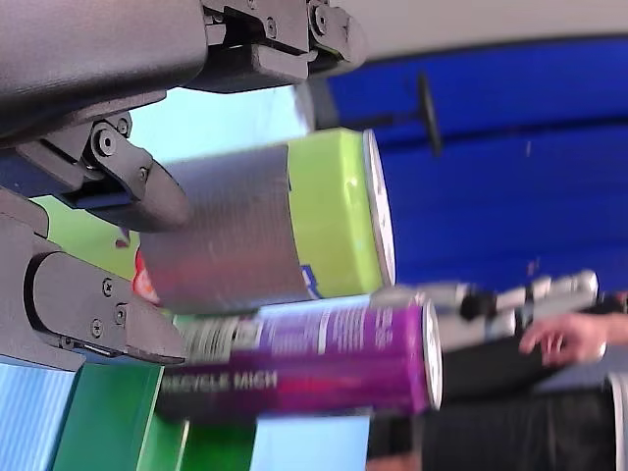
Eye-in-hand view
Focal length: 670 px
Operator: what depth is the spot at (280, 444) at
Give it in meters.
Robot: Close to 0.517 m.
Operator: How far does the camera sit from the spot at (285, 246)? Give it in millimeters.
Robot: That's 199 mm.
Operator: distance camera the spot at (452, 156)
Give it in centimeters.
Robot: 266.2 cm.
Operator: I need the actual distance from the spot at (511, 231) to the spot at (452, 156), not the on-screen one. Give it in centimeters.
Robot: The distance is about 52.3 cm.
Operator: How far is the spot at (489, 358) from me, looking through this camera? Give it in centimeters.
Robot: About 123.1 cm.
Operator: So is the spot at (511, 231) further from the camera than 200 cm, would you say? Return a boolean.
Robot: true
